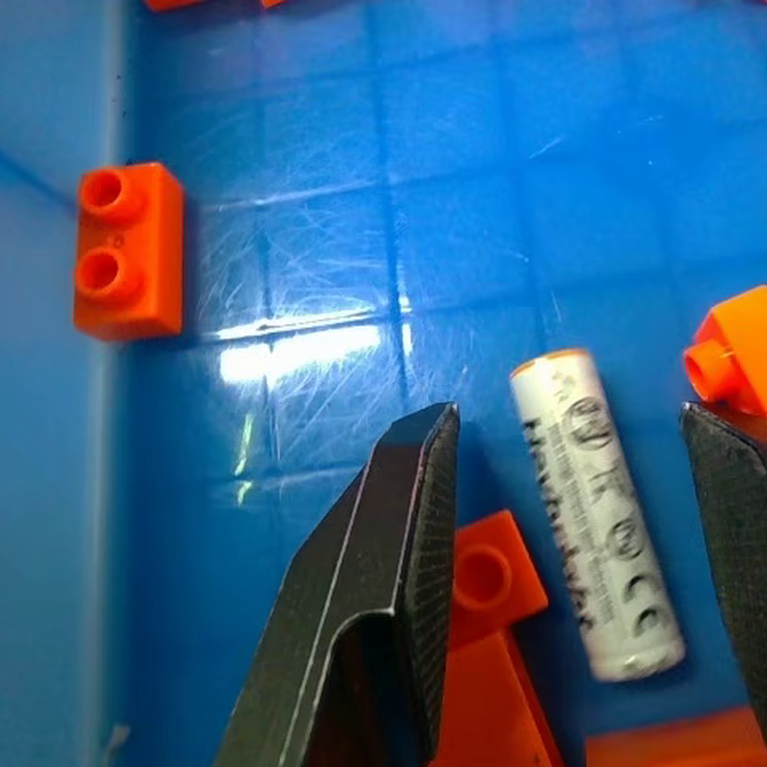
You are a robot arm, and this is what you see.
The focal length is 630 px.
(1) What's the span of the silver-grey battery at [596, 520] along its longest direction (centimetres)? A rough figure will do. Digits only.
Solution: 5
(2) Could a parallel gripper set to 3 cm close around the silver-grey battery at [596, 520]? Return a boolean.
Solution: True
